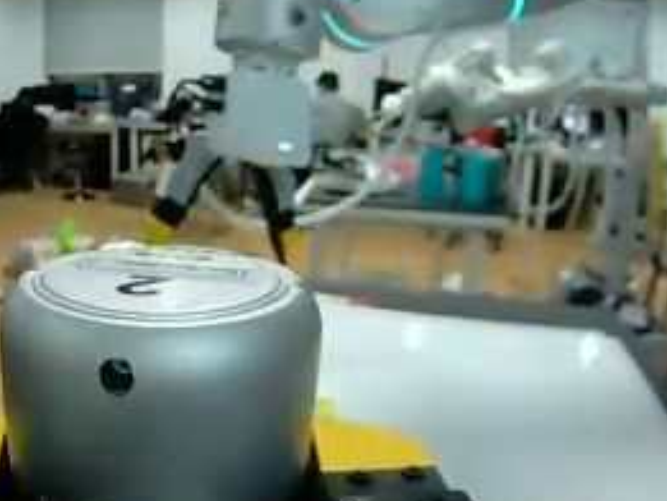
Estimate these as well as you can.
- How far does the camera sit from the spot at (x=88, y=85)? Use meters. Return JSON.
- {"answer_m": 5.063}
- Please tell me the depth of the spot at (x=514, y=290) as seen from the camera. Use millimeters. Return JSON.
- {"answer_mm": 3220}
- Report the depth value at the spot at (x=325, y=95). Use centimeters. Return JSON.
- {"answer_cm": 412.5}
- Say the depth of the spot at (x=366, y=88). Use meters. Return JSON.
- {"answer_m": 4.789}
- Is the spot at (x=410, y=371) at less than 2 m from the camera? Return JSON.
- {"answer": true}
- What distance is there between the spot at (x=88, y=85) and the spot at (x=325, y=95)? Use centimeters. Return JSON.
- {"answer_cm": 271.8}
